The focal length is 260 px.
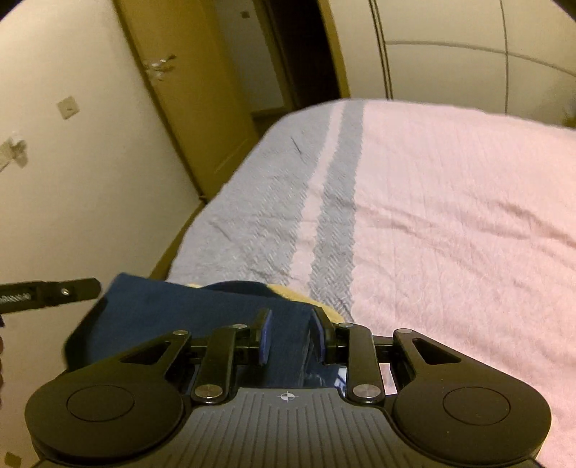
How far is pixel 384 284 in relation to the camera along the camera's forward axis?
0.374 meters

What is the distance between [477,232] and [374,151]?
0.317 m

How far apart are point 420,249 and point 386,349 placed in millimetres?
365

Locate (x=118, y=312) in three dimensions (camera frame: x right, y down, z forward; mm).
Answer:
(-157, 60, 227)

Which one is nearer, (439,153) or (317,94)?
(439,153)

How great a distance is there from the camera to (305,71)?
2338 mm

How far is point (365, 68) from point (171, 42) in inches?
44.97

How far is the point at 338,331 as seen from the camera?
0.318 feet

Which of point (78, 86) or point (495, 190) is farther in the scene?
point (78, 86)

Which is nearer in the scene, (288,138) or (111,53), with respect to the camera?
(288,138)

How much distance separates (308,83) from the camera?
2429 mm

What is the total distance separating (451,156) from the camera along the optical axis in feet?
1.692

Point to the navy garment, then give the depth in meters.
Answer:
[173,310], 0.216 meters

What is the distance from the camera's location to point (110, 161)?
1.041 meters

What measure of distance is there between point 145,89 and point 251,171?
992 mm

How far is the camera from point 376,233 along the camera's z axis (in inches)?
17.39

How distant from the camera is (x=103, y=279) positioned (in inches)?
42.29

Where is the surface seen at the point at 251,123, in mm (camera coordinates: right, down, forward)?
(-208, -915, 1811)
